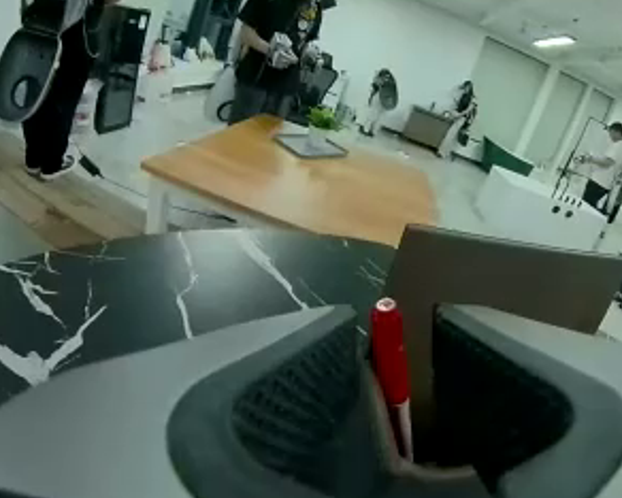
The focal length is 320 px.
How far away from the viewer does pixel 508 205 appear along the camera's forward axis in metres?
3.356

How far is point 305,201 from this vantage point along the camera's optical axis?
1178mm

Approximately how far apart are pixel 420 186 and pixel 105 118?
2.926 m

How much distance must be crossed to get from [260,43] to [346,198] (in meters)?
1.069

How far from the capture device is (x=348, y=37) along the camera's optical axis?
195.42 inches

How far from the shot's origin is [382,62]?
16.499 ft

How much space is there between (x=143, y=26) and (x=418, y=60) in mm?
4409

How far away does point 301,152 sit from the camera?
58.86 inches

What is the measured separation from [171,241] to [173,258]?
0.093 feet

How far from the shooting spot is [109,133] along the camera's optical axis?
2.877 meters

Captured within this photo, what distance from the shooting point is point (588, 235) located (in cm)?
323.4

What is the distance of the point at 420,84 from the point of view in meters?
5.016

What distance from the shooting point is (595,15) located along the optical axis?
229.9cm

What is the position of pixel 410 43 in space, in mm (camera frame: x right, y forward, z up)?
(1624, 4706, 3602)

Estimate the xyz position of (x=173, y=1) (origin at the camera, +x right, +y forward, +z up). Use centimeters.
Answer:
(-204.7, 348.9, 307.3)

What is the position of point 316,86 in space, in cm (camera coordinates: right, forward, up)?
(-0.8, 352.0, 189.8)
